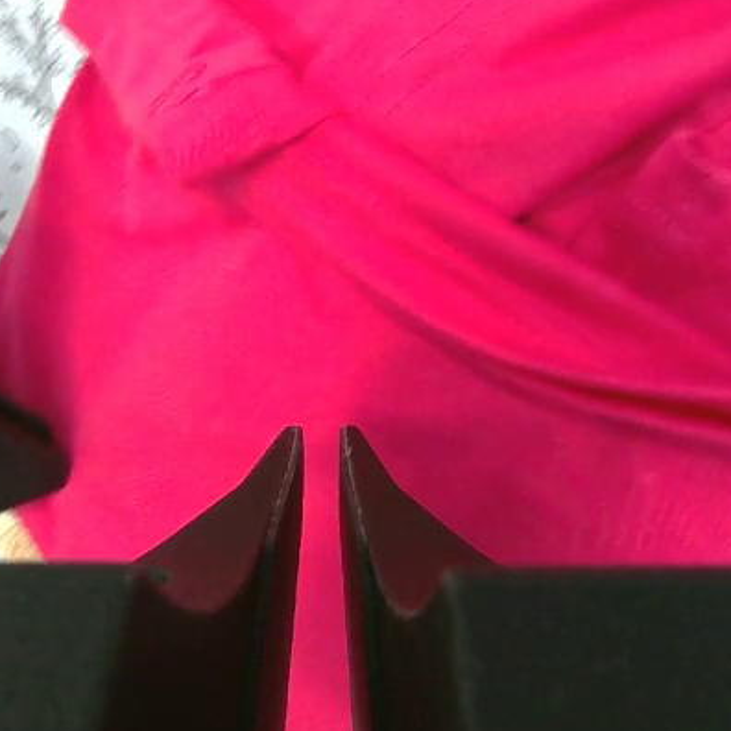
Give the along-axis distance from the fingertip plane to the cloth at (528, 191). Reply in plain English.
Close to 43 mm.

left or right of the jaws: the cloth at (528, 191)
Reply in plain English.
Right!

